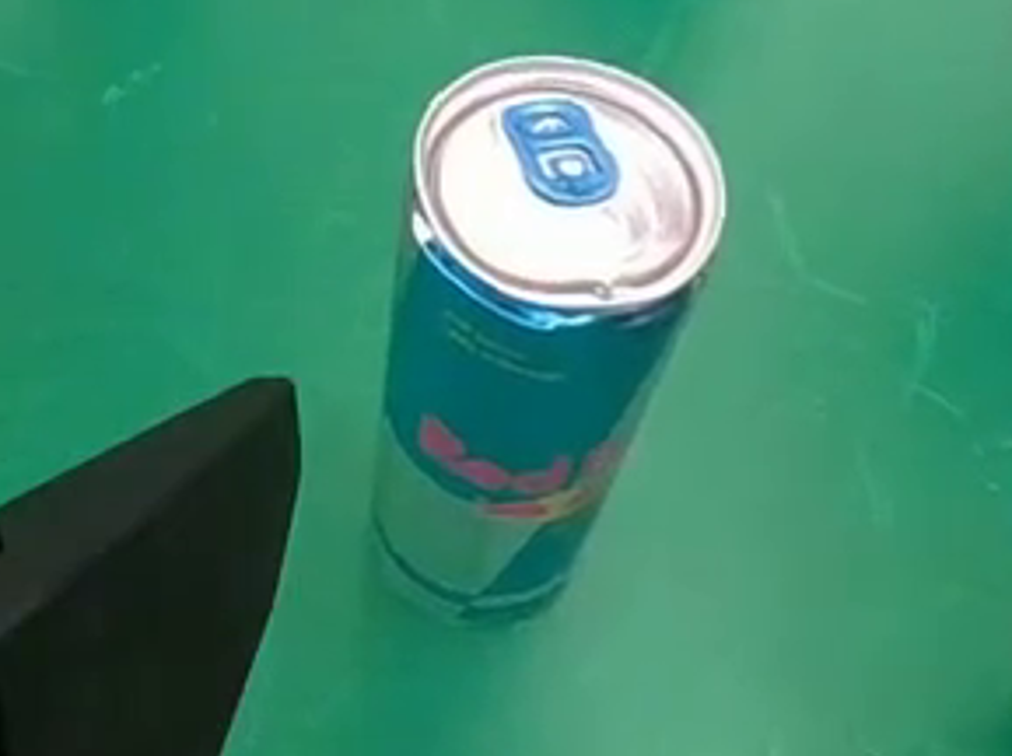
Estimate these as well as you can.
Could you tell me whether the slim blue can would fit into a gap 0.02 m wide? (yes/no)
no
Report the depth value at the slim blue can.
0.171 m
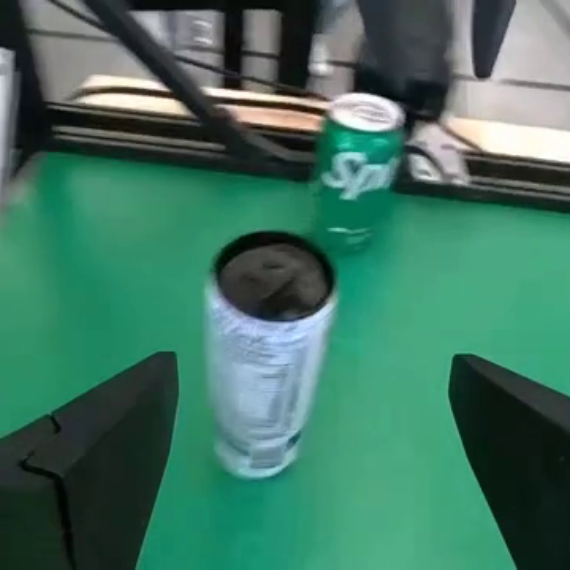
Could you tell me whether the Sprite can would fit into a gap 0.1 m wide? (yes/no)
yes
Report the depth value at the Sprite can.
0.384 m
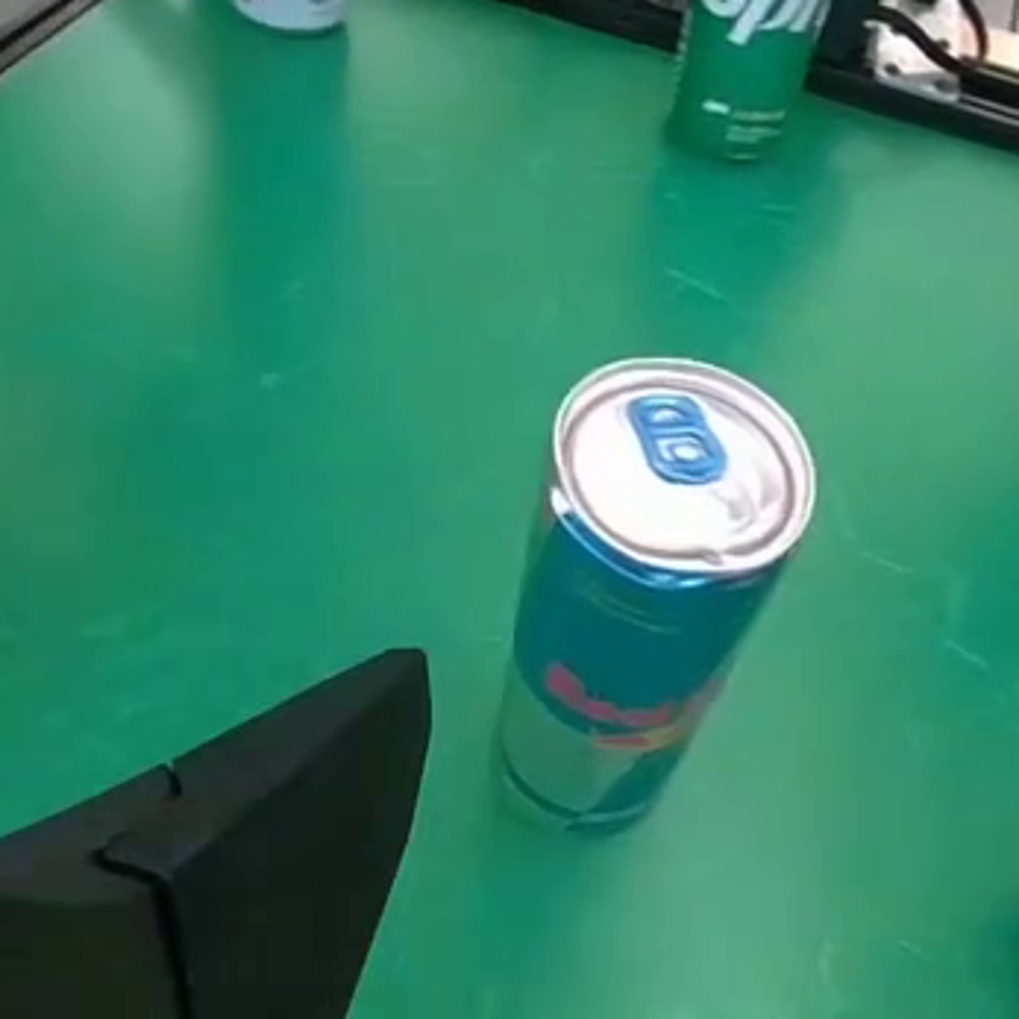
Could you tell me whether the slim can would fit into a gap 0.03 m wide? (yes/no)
no
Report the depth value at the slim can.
0.172 m
